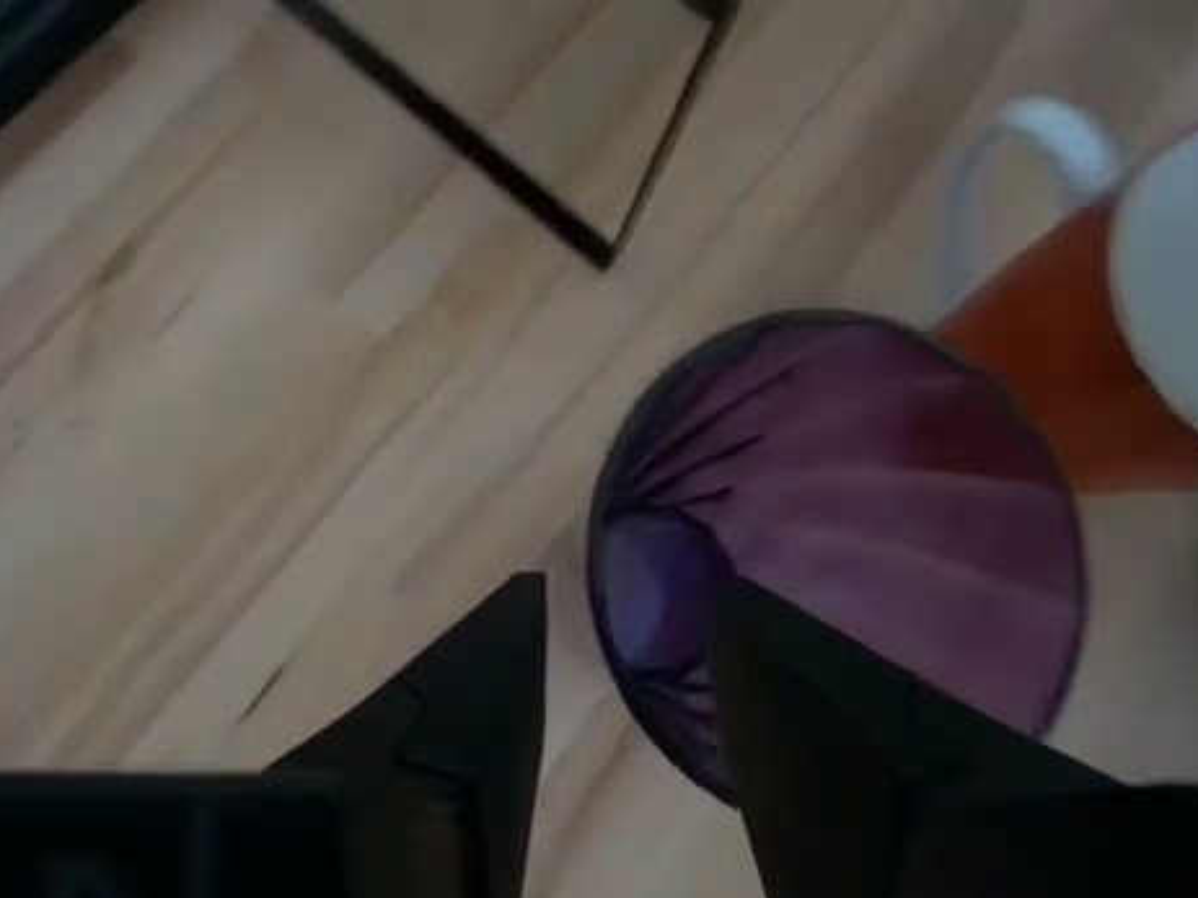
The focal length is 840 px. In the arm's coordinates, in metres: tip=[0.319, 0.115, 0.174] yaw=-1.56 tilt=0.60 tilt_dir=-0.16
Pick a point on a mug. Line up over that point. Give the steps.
Mug: pixel (1176, 327)
Where the gripper would land: (526, 659)
Error right in the image ≈ 0.151 m
Error up in the image ≈ 0.076 m
Image right, in the arm's axes = (cos(yaw), sin(yaw)) = (cos(-1.56), sin(-1.56)) = (0.011, -1.000)
Image up, in the arm's axes = (-sin(yaw), cos(yaw)) = (1.000, 0.011)
Move = error right × image right + error up × image up = 0.151 × (0.011, -1.000) + 0.076 × (1.000, 0.011) = (0.078, -0.150) m
Goal = tip + move = (0.319, 0.115) + (0.078, -0.150) = (0.397, -0.035) m
Length of the move = √(0.078² + (-0.150)²) = 0.169 m
Lined up before moving (within 0.02 m)? 0.169 ≥ 0.02, so no
